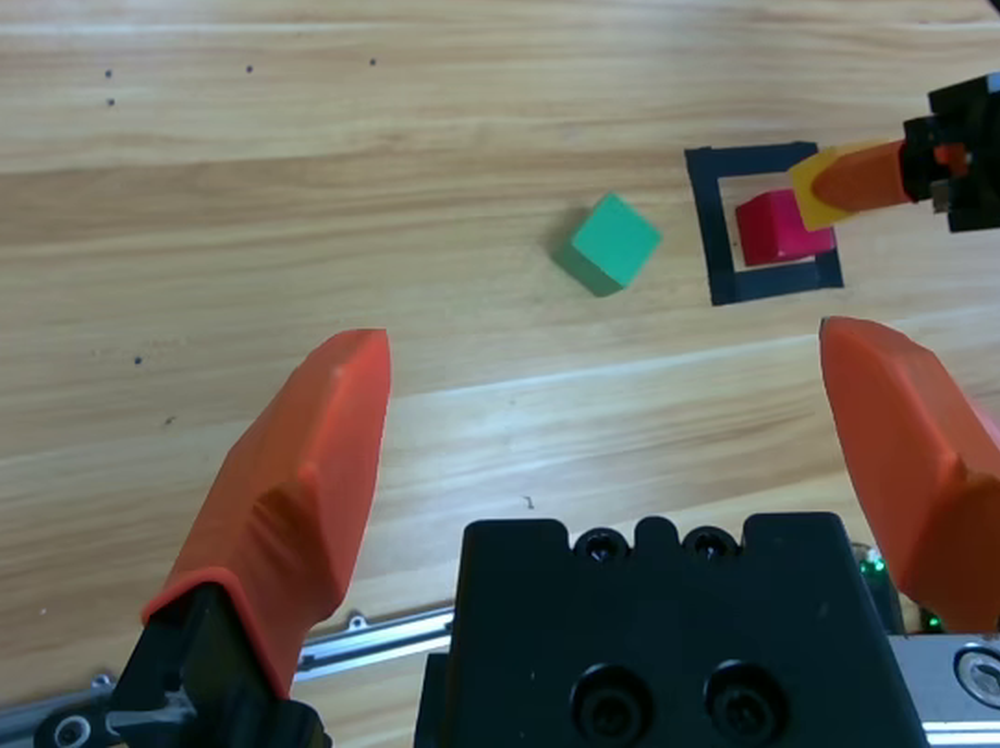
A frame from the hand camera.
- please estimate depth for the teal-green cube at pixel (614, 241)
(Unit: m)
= 0.402
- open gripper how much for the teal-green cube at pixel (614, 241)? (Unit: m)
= 0.051
